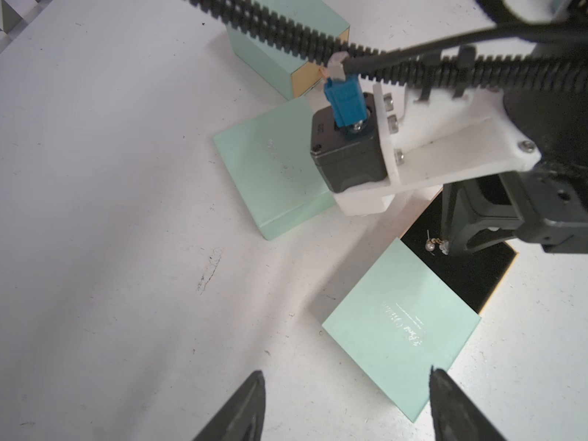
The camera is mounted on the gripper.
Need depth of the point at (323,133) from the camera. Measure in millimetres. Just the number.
108
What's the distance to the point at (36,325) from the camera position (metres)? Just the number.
0.219
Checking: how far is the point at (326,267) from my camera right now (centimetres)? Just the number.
22.0
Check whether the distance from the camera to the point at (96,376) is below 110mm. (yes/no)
no
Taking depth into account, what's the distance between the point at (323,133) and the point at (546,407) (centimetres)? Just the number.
28.8
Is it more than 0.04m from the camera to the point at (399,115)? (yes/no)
yes
